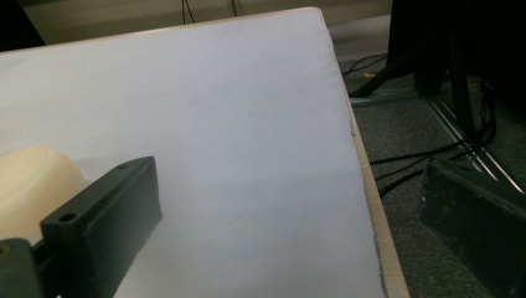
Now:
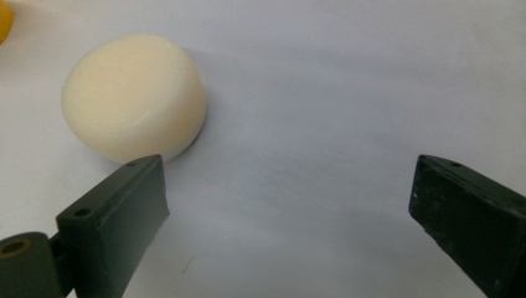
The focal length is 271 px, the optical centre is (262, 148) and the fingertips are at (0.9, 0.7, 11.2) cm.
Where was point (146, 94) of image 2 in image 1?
[14, 183]
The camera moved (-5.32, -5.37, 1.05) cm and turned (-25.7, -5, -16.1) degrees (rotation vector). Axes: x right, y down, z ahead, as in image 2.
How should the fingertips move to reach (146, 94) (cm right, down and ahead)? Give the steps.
Match in image 1: (14, 183)
Lens distortion: small
Corrected for the turn = (14, 183) rotated by (25.7, 5, 16.1) degrees = (50, -9)
Parallax in y = -9 - 94 = -103 px
Pixels from centre = -9 - 148 = -157 px
Depth = (focal length · move down - pixels from centre · move ahead) / parallax = (271 · (-5.37) - (-157) · 1.05) / (-103) = (-1455.27 - (-164.85)) / (-103) = -1290.42 / (-103) = 12.5 cm
Right of the camera = (x - centre x) · depth / focal length = (146 - 262) · 12.5 / 271 = -5.4 cm
Down from the camera = (y - centre y) · depth / focal length = (94 - 148) · 12.5 / 271 = -2.5 cm
Offset = (right, down, depth) - fingertips = (-5.4, -2.5, 12.5) - (0.9, 0.7, 11.2) = (-6.3, -3.2, 1.3) cm
Between the fingers? no
